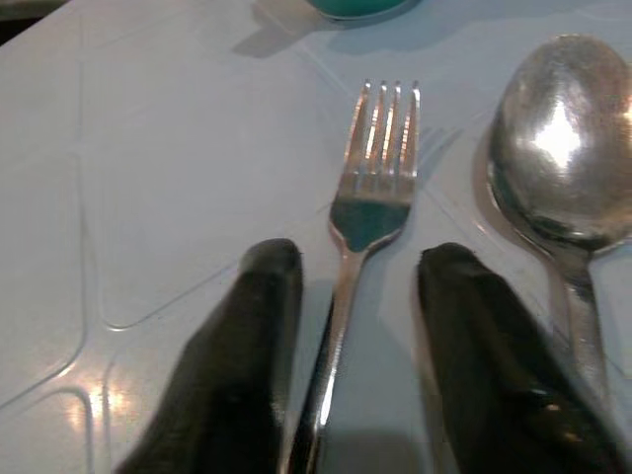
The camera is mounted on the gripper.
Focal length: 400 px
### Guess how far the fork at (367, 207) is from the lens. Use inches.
about 4.5 in

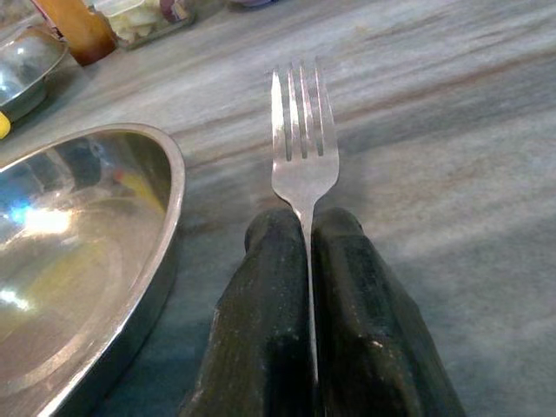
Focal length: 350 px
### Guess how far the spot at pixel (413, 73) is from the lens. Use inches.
about 6.6 in

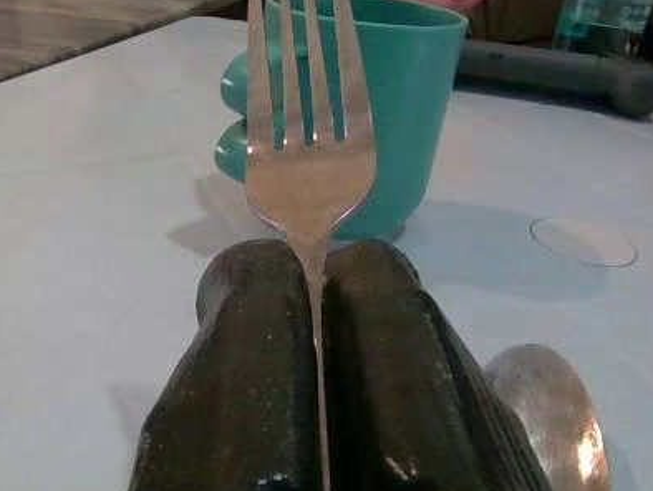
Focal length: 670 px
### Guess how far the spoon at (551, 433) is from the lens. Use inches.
about 6.7 in

